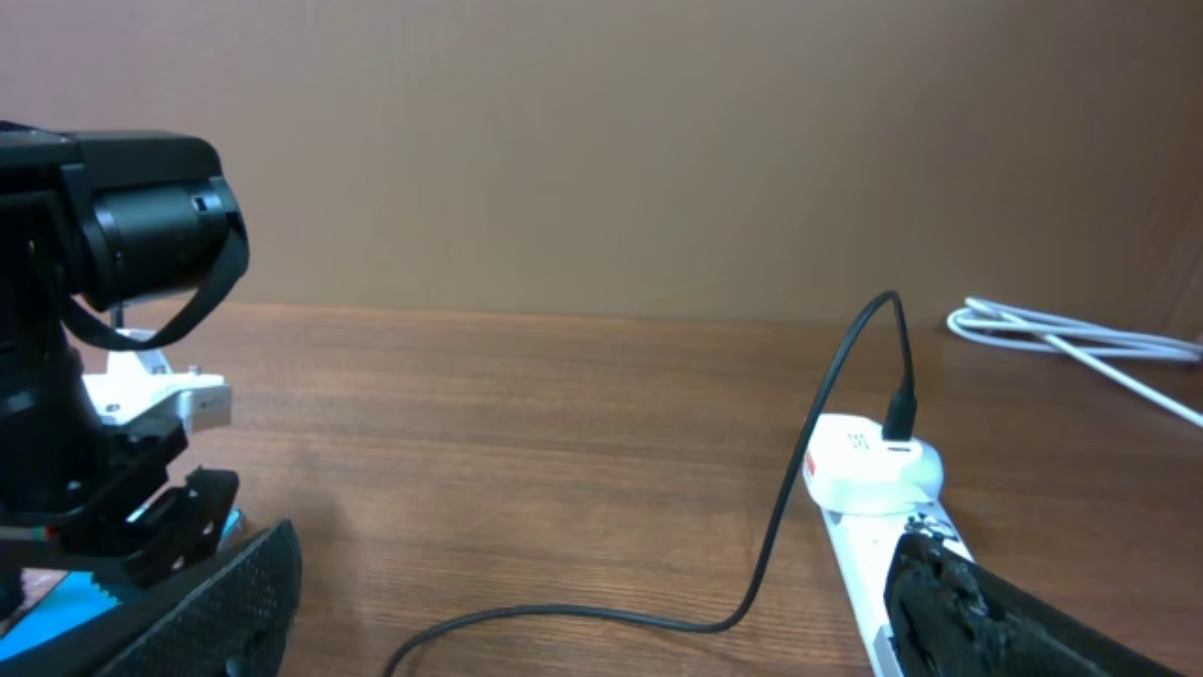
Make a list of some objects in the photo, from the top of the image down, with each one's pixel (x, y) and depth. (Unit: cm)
- white coiled cable: [1087, 343]; 59.6 cm
- white plastic device: [869, 489]; 32.8 cm
- white power strip: [863, 546]; 31.9 cm

